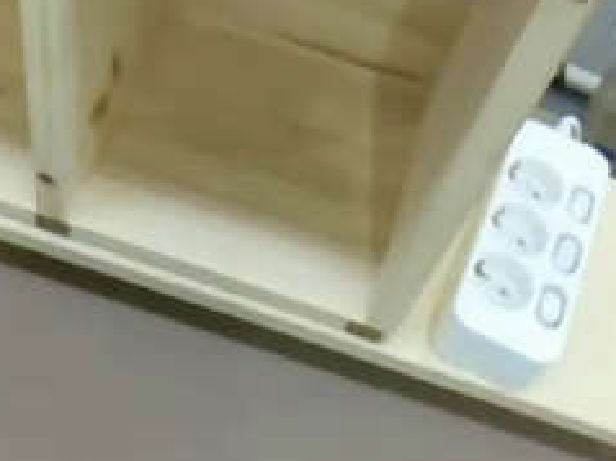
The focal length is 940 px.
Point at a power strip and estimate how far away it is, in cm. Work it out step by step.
Position in the image: (529, 245)
Opposite edges: (478, 236), (581, 278)
Apparent size = sqrt((581 - 478)^2 + (278 - 236)^2) = 111 px
True size: about 6.8 cm
Distance = focal length * true size / apparent size = 940 * 6.8 / 111 = 57.6 cm
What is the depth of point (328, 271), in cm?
53.5
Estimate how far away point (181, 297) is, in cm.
58.7
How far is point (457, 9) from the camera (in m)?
0.529
